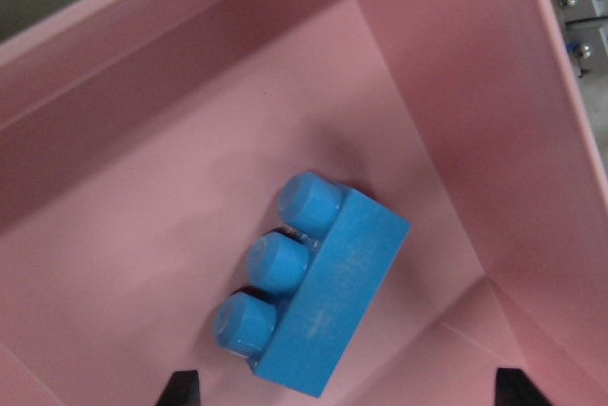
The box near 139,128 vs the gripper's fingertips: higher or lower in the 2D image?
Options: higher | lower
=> higher
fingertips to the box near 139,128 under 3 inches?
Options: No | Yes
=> No
